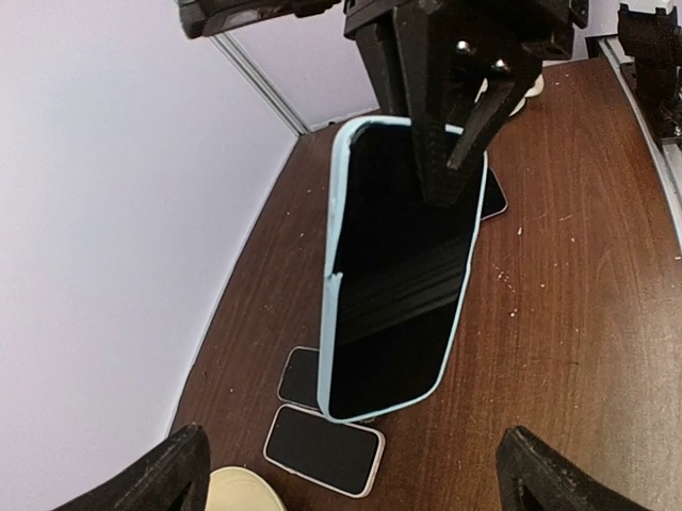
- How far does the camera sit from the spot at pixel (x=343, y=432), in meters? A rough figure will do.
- 0.36 m
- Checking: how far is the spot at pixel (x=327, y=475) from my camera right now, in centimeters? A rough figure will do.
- 34 cm
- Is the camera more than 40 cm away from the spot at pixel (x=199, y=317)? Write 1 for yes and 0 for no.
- 1
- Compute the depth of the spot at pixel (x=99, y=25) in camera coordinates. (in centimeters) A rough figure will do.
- 46 cm
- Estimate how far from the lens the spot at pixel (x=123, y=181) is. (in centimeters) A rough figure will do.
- 53 cm
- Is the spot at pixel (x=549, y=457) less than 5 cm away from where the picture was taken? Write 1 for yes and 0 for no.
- 0
